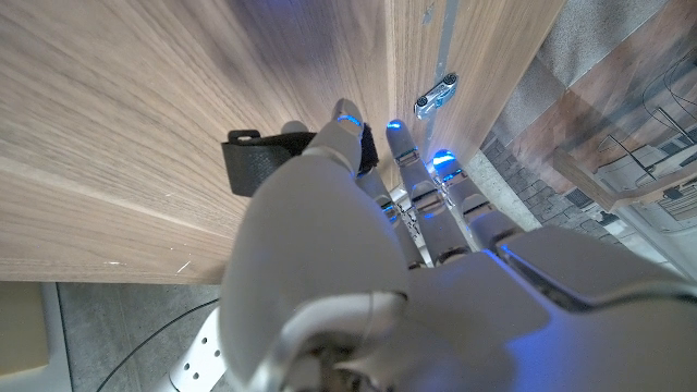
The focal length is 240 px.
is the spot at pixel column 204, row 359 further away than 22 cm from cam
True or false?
True
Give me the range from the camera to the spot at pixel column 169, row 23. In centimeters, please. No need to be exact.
14 cm
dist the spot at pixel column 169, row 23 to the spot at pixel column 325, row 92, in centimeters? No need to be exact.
13 cm
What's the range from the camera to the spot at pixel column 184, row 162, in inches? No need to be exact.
8 in
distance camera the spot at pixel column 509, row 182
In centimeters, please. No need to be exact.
73 cm
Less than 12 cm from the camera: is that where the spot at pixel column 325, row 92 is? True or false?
False
